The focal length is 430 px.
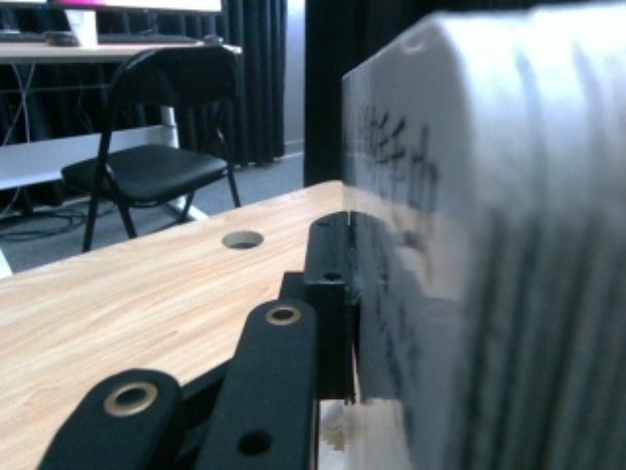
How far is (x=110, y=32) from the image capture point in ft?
5.688

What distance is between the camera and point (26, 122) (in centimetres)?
172.0

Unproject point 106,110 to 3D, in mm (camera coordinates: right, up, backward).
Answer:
(-470, 284, -992)

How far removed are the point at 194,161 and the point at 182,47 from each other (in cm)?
35.8

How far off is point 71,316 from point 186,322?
0.337 ft

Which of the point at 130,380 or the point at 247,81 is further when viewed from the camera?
the point at 247,81

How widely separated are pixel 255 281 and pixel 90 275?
168 mm

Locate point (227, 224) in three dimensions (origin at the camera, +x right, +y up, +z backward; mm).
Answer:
(-110, 14, -560)

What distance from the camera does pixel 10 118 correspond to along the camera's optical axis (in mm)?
1678

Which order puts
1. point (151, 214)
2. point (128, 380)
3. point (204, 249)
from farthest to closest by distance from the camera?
point (151, 214)
point (204, 249)
point (128, 380)

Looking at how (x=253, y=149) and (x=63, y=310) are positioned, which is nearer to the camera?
(x=63, y=310)

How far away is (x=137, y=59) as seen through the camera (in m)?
0.967

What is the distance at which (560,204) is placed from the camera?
0.039 metres

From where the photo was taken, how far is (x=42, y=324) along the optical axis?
376 millimetres

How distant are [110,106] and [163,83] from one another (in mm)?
145

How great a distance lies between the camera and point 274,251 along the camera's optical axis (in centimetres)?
49.8

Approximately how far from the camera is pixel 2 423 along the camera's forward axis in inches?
11.23

